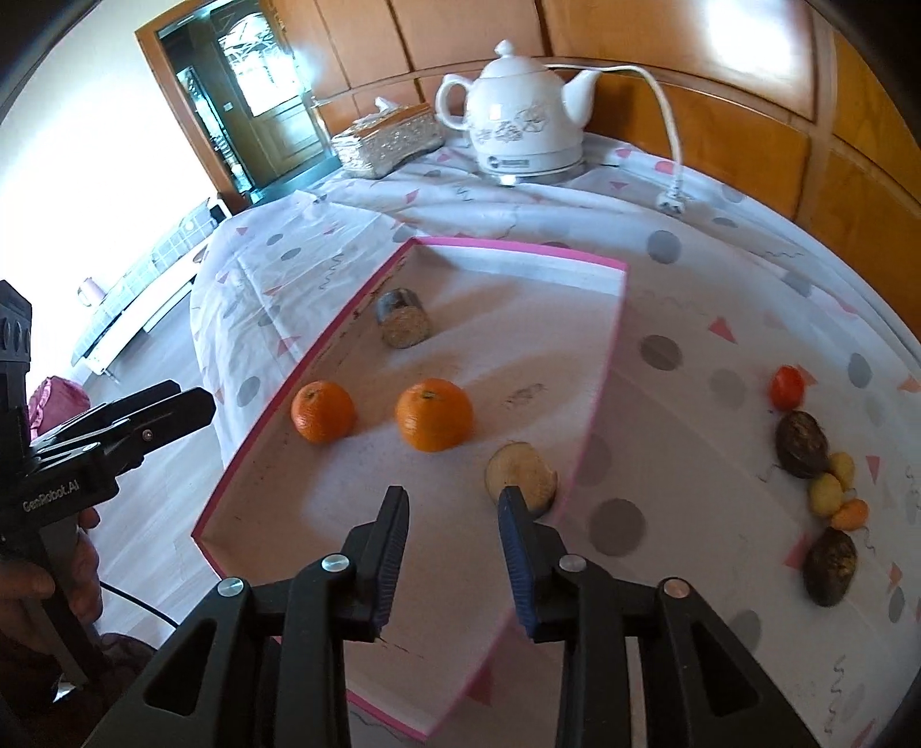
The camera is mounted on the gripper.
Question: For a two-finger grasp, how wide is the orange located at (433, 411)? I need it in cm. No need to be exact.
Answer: 4 cm

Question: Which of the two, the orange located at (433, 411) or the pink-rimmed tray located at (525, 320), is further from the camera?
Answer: The pink-rimmed tray

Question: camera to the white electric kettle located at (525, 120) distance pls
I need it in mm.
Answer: 303 mm

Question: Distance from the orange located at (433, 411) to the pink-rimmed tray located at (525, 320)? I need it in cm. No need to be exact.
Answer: 11 cm

